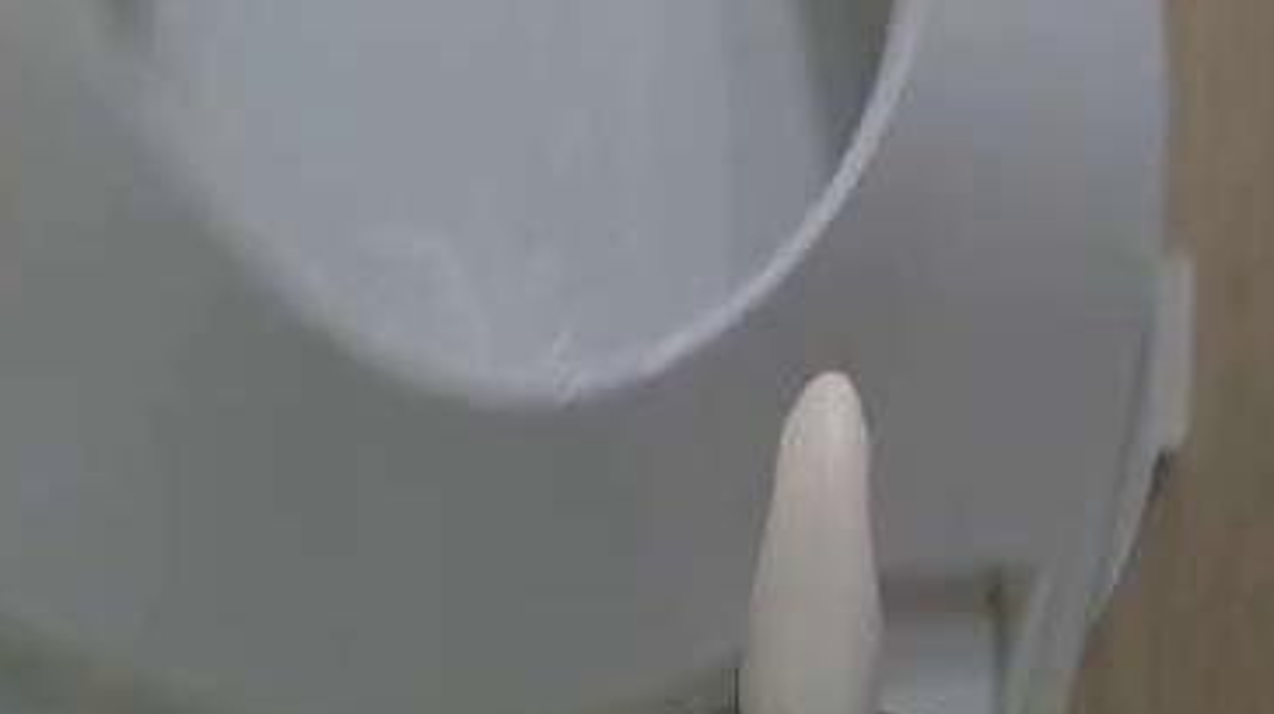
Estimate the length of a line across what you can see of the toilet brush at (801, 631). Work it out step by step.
True span ≈ 2.2 cm
Opposite edges: (746, 628), (882, 637)
Span in the image = sqrt((882 - 746)^2 + (637 - 628)^2) = 136 px
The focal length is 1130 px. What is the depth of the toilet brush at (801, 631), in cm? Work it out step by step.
Distance from the camera = focal length * true span / span in the image = 1130 * 2.2 / 136 = 18.3 cm
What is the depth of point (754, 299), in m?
0.259
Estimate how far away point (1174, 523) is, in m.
0.675
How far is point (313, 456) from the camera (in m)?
0.223
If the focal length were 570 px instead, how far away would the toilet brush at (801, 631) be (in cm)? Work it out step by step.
Distance from the camera = focal length * true span / span in the image = 570 * 2.2 / 136 = 9.2 cm
